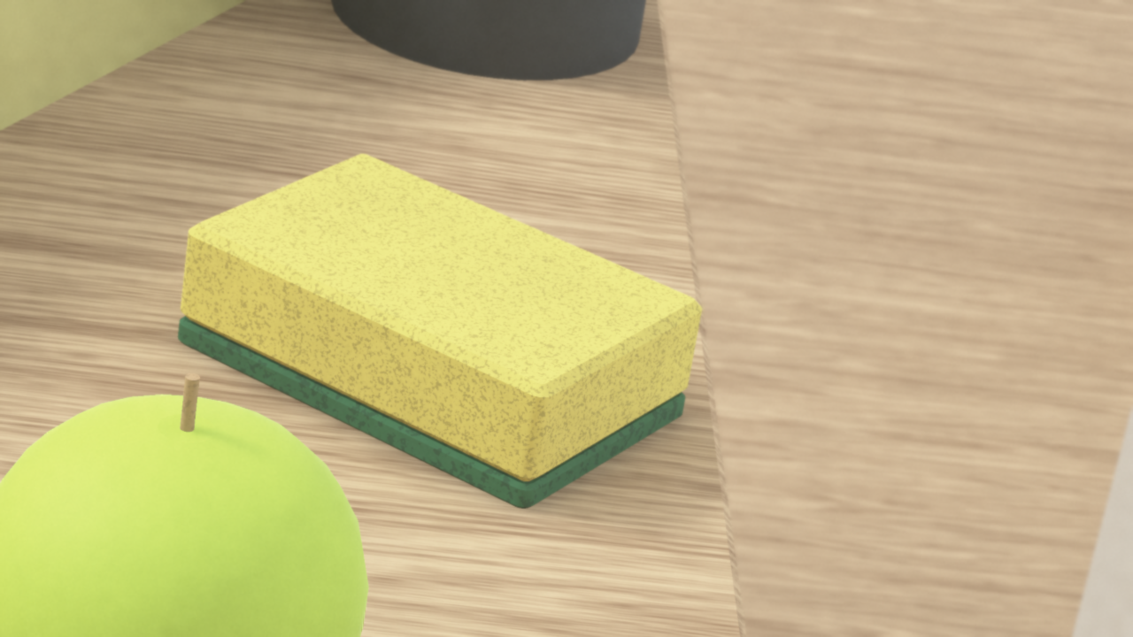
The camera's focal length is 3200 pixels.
Can you tell me whether the point at <414, 367> or the point at <571, 48> is closer to the camera?
=> point at <414, 367>
Find the depth of the point at <820, 60>. Report lengths in centimetres. No need to be exact. Just the number.
=> 290
Which is the more distant of the point at <220, 537> and the point at <613, 435>?
=> point at <613, 435>
Checking: how far is the sponge at <439, 326> from my camera right now (centimetres)? No need to be exact. Just the number.
=> 67
